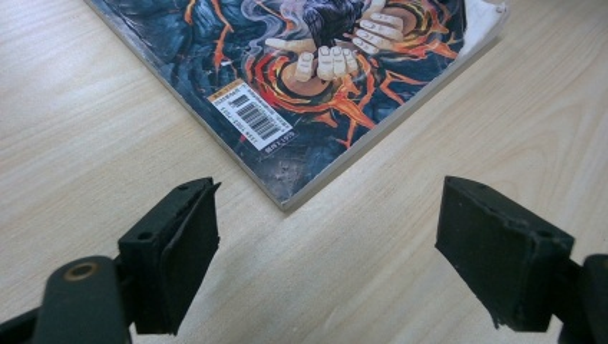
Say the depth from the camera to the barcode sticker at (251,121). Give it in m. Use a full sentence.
From the lens, the barcode sticker at (251,121) is about 0.142 m away.
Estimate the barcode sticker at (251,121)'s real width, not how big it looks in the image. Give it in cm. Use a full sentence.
A gripper closing on the barcode sticker at (251,121) needs an opening of about 1.9 cm.
